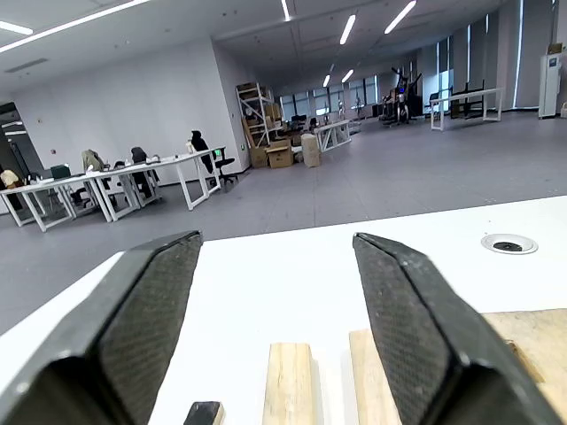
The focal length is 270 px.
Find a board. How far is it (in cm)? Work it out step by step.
Location: (288, 400)
Opposite edges: (266, 383), (312, 383)
Size in the image = 312 − 266 = 46 px
Real size ≈ 3.6 cm
Depth = focal length × real size / size in the image = 270 × 3.6 / 46 = 21.1 cm
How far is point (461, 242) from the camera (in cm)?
38.0
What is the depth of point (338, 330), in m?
0.27
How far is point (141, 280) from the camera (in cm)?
6.3
